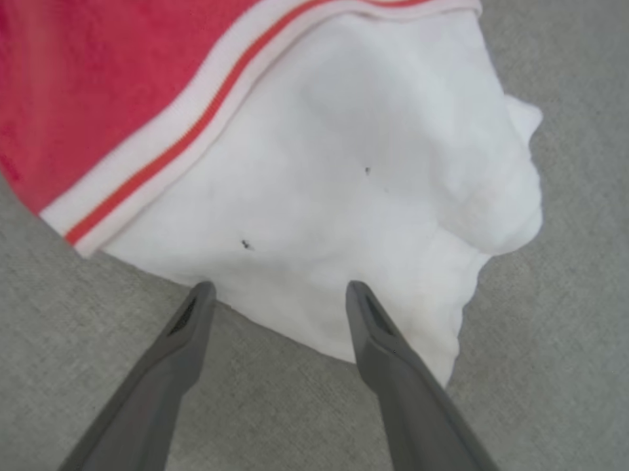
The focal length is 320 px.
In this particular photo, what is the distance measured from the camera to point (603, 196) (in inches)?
6.99

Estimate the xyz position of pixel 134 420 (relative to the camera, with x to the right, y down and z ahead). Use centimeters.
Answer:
(-3.3, 3.4, 5.5)

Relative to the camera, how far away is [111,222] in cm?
8.9

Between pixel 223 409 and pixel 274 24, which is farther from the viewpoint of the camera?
pixel 223 409

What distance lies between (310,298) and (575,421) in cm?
15.7

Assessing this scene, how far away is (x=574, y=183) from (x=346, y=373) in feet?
0.477

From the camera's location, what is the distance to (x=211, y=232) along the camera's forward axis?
101 millimetres

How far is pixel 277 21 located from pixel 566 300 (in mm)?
177

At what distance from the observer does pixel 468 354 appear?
14.4 cm

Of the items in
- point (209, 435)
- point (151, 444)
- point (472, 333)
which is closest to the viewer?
point (151, 444)

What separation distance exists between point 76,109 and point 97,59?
0.016m

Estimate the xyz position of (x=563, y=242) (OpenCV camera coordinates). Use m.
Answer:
(0.118, 0.003, 0.166)

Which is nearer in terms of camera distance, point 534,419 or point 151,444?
point 151,444

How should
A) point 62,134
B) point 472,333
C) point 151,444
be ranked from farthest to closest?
1. point 472,333
2. point 62,134
3. point 151,444

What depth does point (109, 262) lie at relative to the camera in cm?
10.1

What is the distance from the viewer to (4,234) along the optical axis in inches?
3.58

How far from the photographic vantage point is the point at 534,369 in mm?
158

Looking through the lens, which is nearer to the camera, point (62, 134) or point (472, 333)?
point (62, 134)

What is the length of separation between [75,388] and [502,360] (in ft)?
0.563

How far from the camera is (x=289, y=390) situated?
0.394 feet

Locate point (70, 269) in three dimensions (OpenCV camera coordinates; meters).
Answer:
(-0.081, 0.012, 0.097)

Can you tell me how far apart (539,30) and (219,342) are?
20.6 cm

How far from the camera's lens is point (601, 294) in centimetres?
17.6
